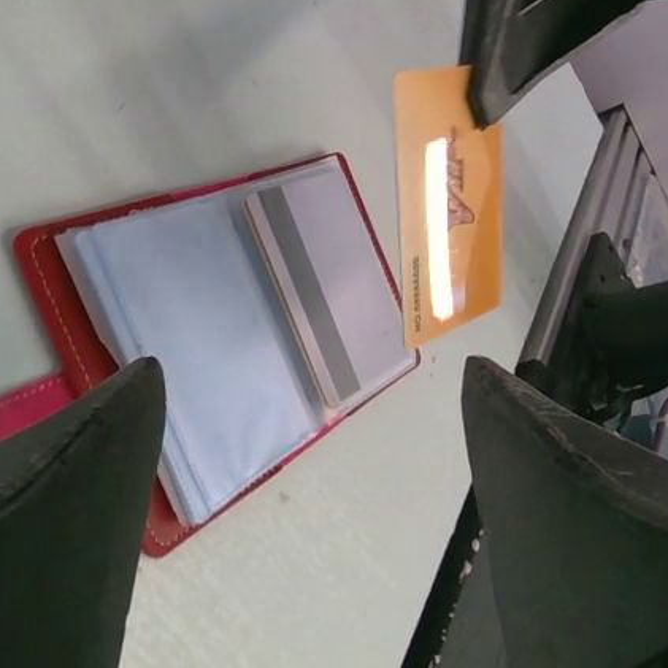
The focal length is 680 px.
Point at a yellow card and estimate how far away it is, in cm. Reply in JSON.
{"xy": [448, 153], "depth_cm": 21.4}
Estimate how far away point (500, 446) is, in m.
0.116
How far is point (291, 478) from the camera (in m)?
0.249
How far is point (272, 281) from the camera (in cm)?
25.4
